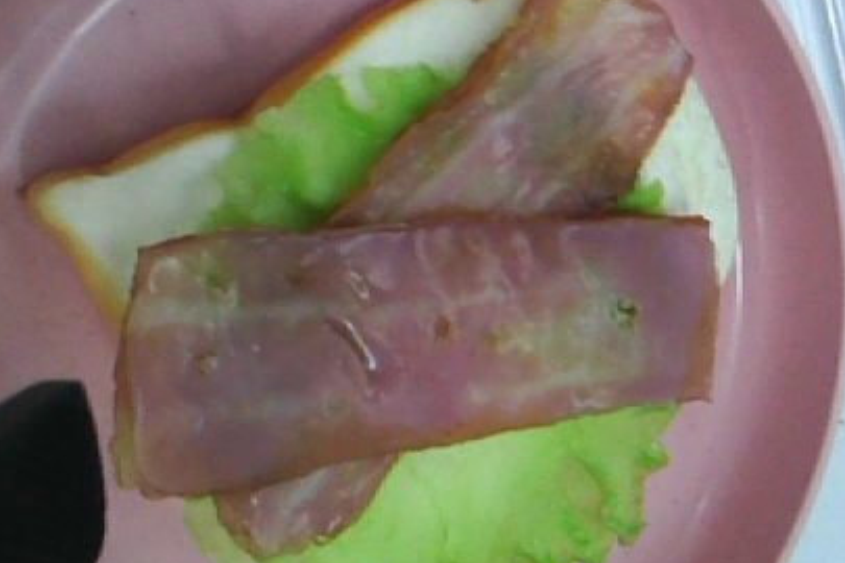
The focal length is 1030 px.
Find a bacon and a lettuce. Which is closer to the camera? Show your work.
Bacon: at (282, 357), depth ≈ 17.9 cm
Lettuce: at (478, 520), depth ≈ 20.8 cm
Depths: 17.9 < 20.8
Closer to the camera: bacon
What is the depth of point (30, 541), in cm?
10.4
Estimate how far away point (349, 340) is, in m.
0.184
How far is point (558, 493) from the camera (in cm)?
21.8
